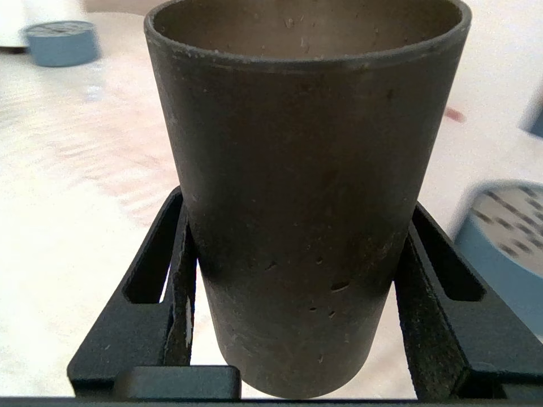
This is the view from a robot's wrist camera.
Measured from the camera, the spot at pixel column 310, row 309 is 4.2 in away.
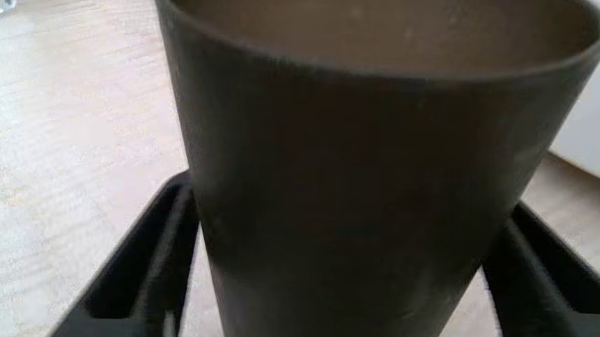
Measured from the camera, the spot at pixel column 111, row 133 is 10.6 in away.
